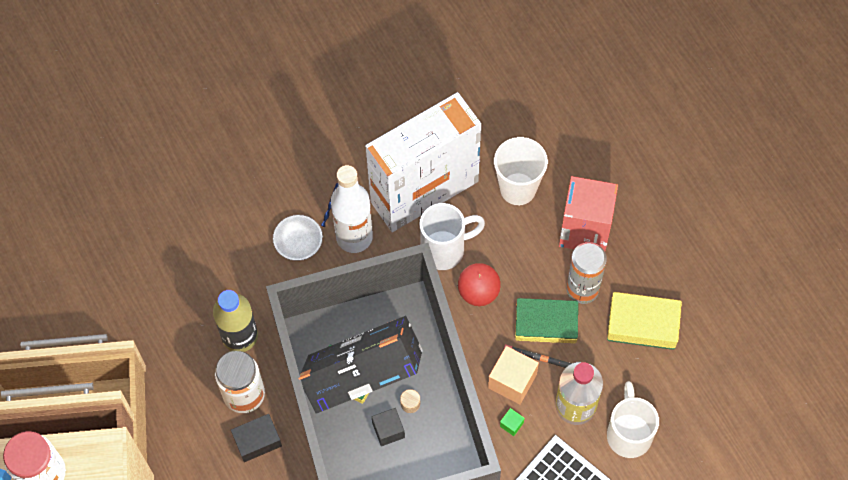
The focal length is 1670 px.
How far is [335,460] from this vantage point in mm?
2571

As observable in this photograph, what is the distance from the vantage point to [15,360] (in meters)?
2.527

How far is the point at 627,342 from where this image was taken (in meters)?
2.641

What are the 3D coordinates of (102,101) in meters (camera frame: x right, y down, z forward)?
(-0.546, -0.235, 2.830)

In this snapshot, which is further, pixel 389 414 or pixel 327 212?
pixel 327 212

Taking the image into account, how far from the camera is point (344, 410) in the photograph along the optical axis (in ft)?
8.540

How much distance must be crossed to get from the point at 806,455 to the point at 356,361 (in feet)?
2.336

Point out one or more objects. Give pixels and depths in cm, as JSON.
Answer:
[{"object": "box", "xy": [588, 213], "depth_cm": 260.3}, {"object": "block", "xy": [256, 438], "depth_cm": 255.3}]

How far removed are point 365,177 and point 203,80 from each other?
1.099ft

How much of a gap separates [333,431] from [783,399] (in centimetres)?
70.5

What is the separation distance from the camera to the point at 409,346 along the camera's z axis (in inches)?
98.48

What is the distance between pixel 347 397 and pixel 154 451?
1.070ft

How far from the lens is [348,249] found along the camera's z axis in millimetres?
2703

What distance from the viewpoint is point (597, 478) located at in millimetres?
2541

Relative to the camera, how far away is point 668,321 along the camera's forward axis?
8.593 ft

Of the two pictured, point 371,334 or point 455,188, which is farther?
point 455,188

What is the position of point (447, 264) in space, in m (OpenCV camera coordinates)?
(0.038, 0.039, 2.680)
